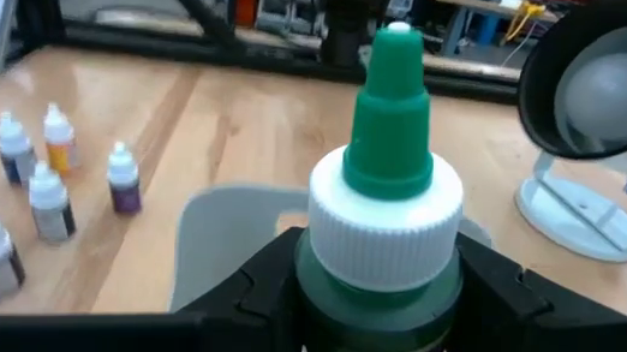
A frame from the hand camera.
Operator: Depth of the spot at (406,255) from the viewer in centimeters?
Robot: 6.4 centimeters.
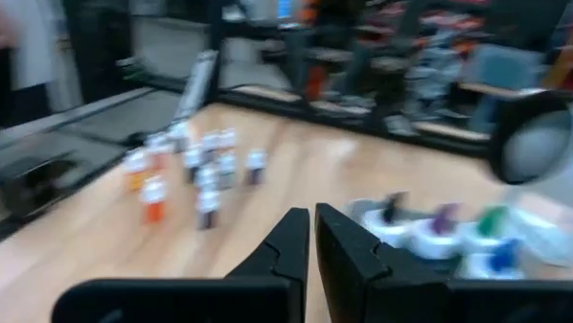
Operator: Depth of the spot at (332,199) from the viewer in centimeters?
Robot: 41.5 centimeters.
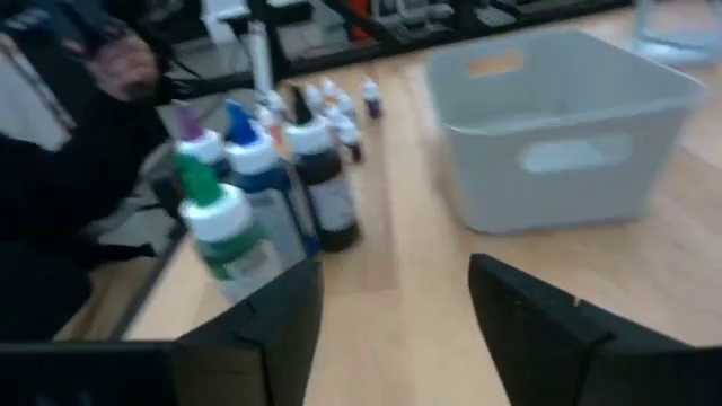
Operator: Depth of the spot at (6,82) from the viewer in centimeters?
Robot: 199.6 centimeters.
